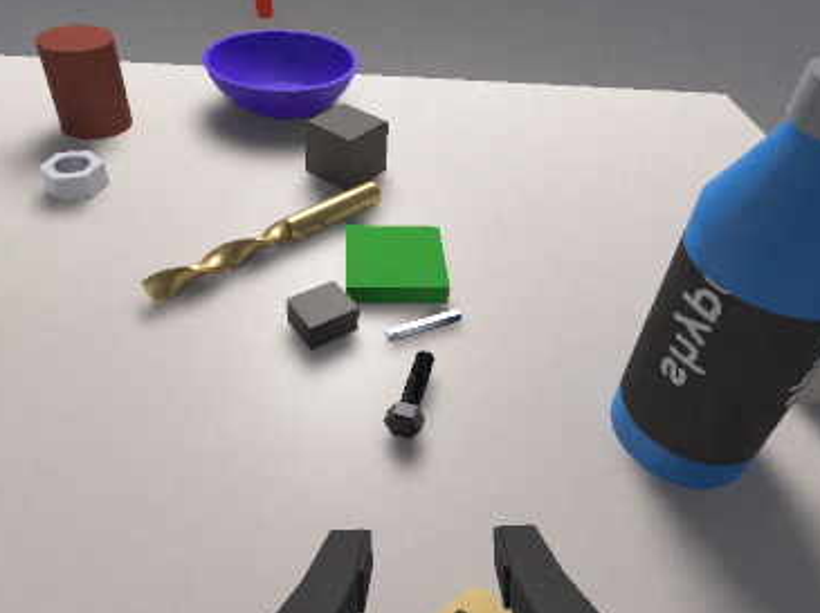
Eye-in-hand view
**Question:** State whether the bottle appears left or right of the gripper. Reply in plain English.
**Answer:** Right, as far as I can tell.

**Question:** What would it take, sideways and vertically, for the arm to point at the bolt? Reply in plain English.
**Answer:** 0.6 centimetres left and 1.8 centimetres up, then it's aligned.

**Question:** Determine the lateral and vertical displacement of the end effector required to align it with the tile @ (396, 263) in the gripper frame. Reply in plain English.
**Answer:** Roughly 1.5 centimetres left and 6.7 centimetres up.

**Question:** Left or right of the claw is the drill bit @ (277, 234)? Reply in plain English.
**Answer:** Left for the drill bit @ (277, 234).

